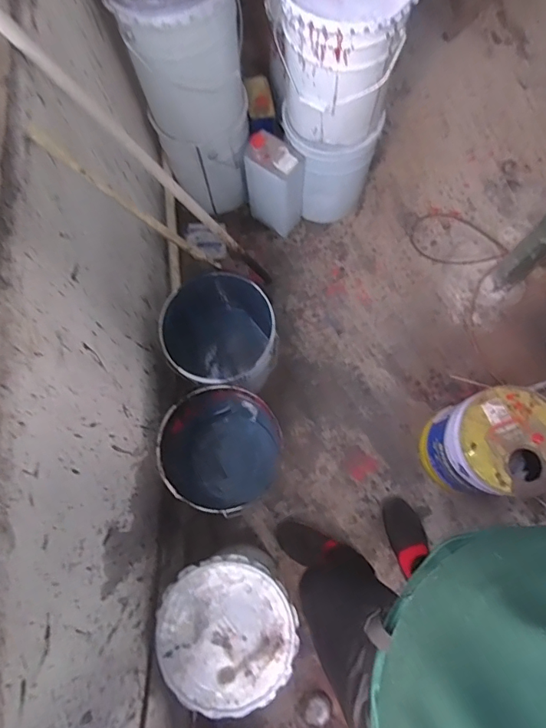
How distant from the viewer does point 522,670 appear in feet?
0.842

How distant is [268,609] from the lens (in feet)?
3.185

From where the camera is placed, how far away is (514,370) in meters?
1.438

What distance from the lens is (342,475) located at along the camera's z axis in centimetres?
137.4

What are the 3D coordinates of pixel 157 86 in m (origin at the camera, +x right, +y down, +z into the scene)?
(-0.284, -0.684, 1.117)

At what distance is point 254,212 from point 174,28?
0.638 metres

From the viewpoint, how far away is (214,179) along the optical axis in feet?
4.682

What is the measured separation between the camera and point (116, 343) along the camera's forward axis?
987 mm

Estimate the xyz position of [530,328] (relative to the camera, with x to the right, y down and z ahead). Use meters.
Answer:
(0.834, -0.116, 1.472)

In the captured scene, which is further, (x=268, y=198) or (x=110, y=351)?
(x=268, y=198)

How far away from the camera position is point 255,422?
4.326 ft

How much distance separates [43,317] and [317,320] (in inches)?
38.17

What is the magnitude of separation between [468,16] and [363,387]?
1.557m

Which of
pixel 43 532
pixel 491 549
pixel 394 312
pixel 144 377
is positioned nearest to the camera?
pixel 491 549

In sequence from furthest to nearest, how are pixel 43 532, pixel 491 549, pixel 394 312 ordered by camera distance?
pixel 394 312
pixel 43 532
pixel 491 549

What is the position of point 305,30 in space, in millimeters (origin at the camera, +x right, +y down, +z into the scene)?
(69, -709, 964)

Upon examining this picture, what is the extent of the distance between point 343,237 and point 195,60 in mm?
740

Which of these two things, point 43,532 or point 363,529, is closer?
point 43,532

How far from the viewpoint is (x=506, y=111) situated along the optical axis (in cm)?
170.3

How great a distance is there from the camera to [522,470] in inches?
47.55

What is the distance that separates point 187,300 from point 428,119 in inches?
47.34

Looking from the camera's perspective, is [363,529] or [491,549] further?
[363,529]

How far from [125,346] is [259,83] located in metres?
0.988
